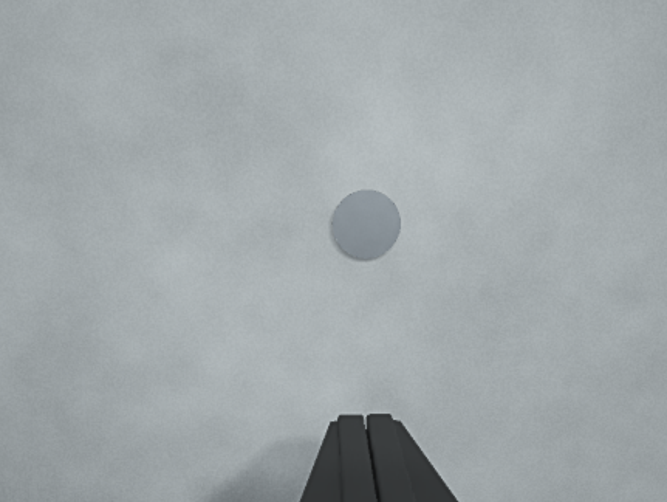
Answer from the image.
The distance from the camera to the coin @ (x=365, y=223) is 13.5 cm.
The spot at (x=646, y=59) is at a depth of 13.2 cm.
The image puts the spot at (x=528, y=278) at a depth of 14.0 cm.
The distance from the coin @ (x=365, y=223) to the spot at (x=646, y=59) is 10.2 cm.
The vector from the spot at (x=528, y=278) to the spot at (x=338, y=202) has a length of 6.9 cm.
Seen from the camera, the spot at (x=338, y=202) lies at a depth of 13.6 cm.
